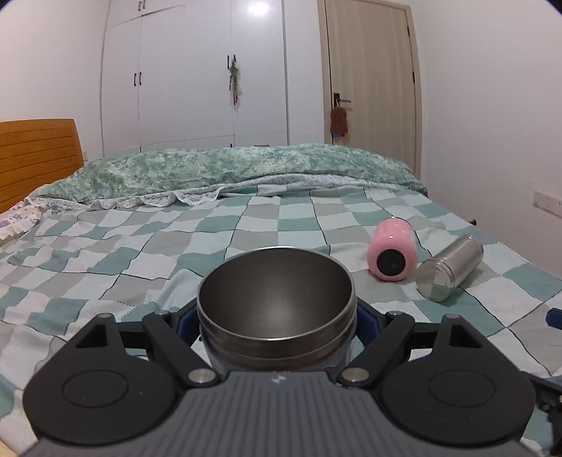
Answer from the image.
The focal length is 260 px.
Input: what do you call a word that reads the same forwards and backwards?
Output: a palindrome
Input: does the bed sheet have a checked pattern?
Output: yes, the sheet is covered in checks.
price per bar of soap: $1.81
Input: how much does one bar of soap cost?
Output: one bar of soap costs $1.81.
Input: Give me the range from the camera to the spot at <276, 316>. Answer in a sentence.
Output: The spot at <276, 316> lies at roughly 15.1 centimetres from the camera.
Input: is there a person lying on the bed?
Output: no, nobody's there
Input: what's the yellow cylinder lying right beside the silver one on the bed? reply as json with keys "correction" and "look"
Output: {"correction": "it's pink, not yellow", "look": "a small pink cup-like object lying on its side"}
